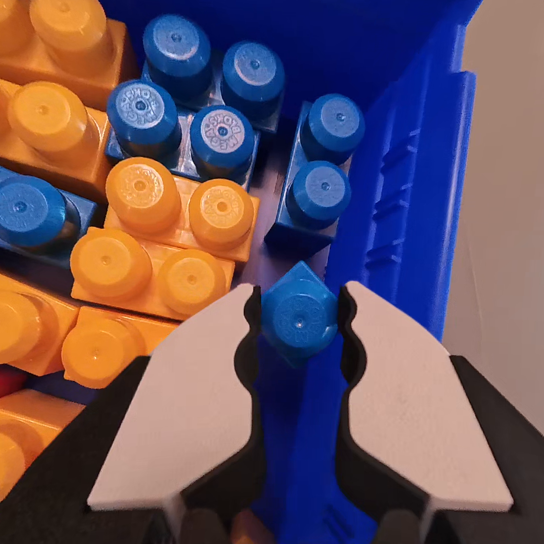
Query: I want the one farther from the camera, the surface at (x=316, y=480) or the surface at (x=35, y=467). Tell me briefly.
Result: My answer is the surface at (x=316, y=480).
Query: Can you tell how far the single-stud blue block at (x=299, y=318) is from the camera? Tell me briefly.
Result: That's 13.0 cm.
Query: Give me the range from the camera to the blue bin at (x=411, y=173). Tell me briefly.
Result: Looks like 15.6 cm.
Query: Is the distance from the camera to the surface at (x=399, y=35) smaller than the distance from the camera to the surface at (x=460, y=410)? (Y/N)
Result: N
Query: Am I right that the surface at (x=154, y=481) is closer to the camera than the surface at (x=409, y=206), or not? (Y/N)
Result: Y
